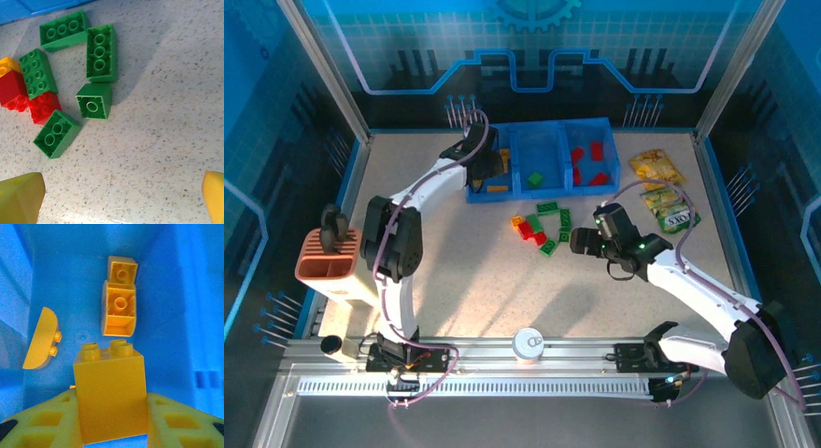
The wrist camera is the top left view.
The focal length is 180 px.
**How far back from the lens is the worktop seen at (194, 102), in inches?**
Looks like 7.5 inches.

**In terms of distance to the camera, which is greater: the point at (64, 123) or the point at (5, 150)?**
The point at (5, 150) is deeper.

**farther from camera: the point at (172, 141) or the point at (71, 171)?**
The farther one is the point at (71, 171).

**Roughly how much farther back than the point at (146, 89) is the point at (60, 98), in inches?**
1.3 inches.

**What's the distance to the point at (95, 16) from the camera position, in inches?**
Around 9.7 inches.

